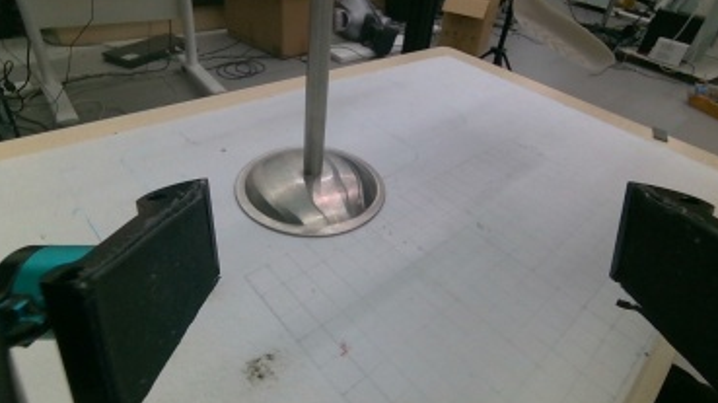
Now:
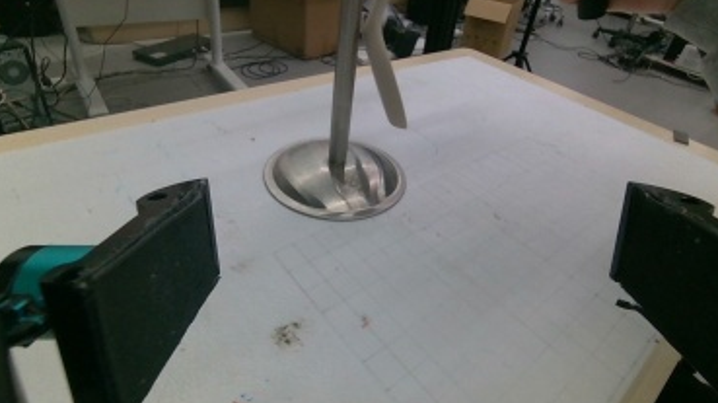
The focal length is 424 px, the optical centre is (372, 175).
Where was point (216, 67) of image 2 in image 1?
[191, 68]
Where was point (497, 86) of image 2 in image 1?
[476, 86]
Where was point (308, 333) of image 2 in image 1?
[283, 366]
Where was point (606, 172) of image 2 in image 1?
[588, 173]
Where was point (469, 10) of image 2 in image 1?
[448, 6]
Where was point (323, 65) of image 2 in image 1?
[302, 64]
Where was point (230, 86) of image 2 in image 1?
[206, 88]
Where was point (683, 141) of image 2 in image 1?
[662, 138]
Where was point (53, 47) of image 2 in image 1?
[15, 50]
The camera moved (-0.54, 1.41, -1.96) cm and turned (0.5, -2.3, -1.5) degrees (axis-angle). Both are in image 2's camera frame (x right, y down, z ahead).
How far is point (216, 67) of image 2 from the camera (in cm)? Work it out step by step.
Match in image 1: (191, 68)
Lens distortion: small
With the camera's turn undone = (191, 68) rotated by (-0.5, 2.3, 1.5) degrees = (214, 69)
Parallax in x = 214 - 216 = -2 px, too small to triangulate
Depth by eye ≈ 207.7 cm
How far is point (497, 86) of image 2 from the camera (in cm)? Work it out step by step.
Match in image 1: (476, 86)
Lens distortion: small
With the camera's turn undone = (476, 86) rotated by (-0.5, 2.3, 1.5) degrees = (496, 92)
Parallax in y = 92 - 86 = 6 px, too small to triangulate
Depth by eye ≈ 74.6 cm
